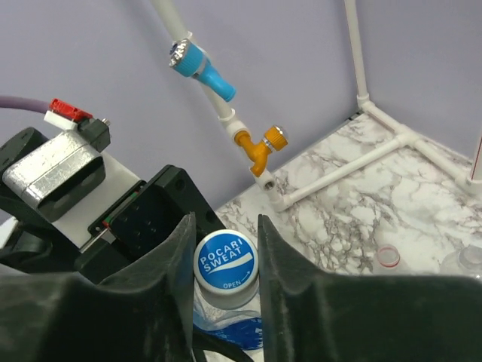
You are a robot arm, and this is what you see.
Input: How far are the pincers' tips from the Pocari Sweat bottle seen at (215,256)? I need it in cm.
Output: Roughly 2.7 cm.
